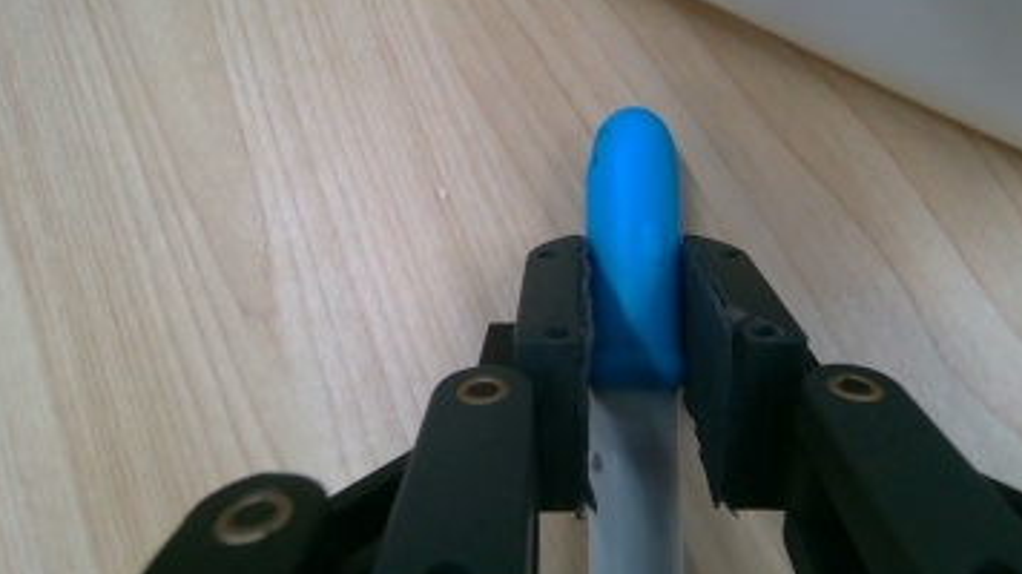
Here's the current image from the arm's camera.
Prompt: Give your best guess for how wide the blue-capped marker at [630, 170] is.
Response: 13mm

Prompt: The blue-capped marker at [630, 170] is how far from the camera?
Response: 94mm

